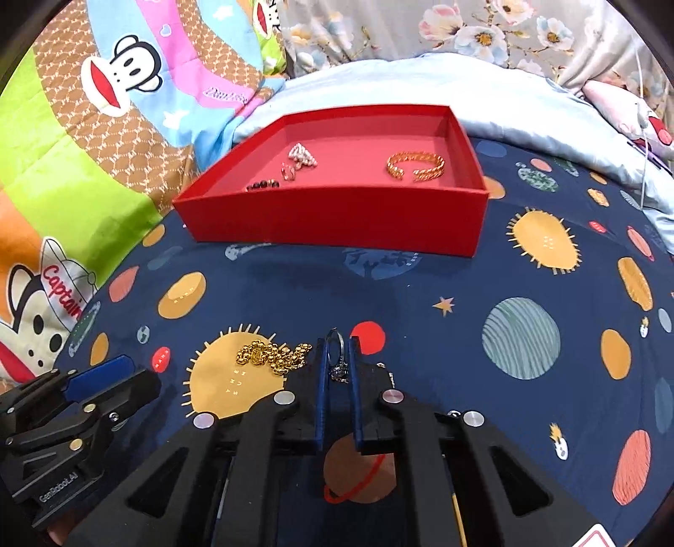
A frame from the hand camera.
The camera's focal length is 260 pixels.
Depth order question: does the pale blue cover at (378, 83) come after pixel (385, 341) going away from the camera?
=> yes
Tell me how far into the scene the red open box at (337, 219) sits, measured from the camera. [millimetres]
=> 159 millimetres
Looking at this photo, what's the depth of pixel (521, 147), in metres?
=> 0.260 metres
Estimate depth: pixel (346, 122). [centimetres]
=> 31.3 centimetres
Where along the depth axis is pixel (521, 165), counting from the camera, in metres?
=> 0.231 metres
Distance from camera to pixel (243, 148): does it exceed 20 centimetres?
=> yes
